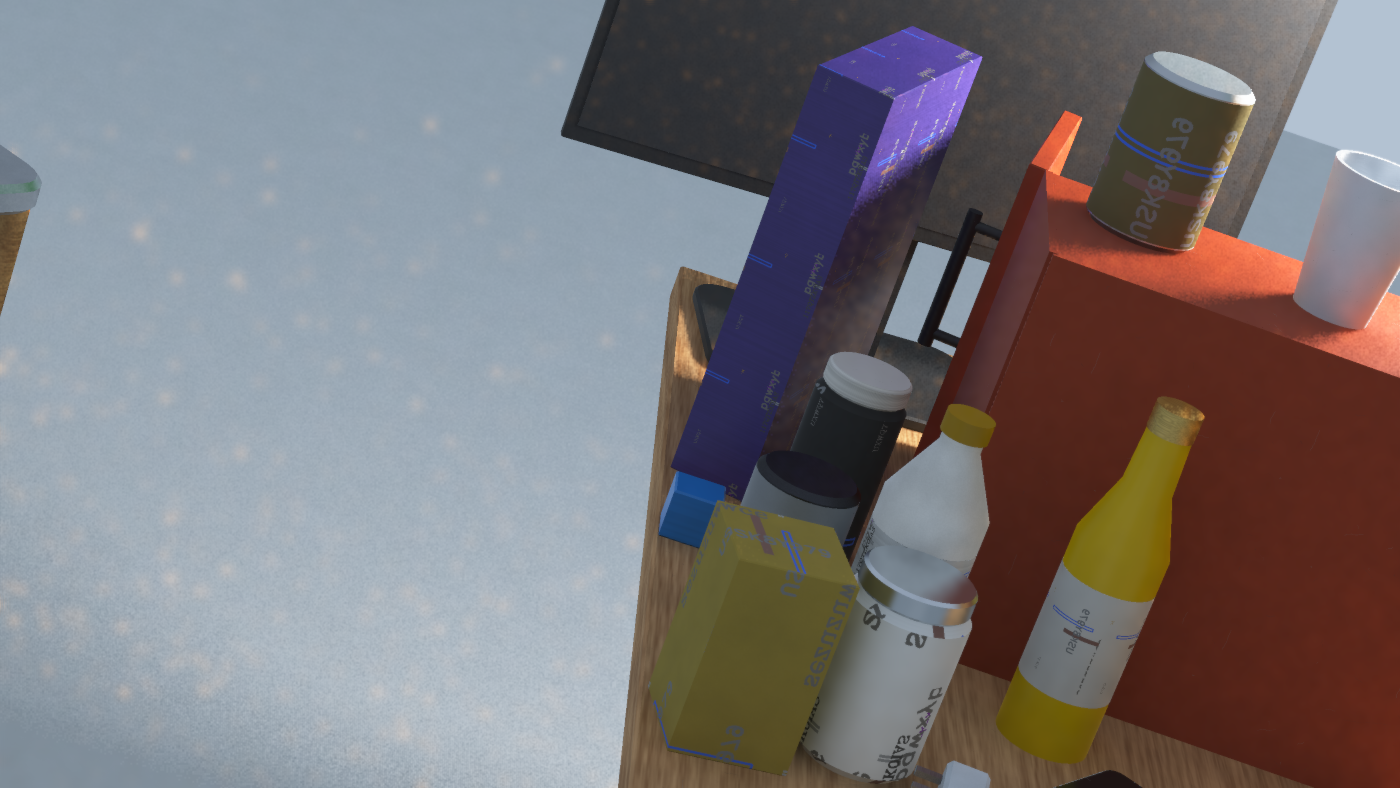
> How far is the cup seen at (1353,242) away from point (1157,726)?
~0.3 m
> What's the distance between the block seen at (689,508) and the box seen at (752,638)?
~0.3 m
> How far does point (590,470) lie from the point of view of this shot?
~3.9 m
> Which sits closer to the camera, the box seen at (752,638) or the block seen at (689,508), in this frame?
the box
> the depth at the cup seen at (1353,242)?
~2.1 m
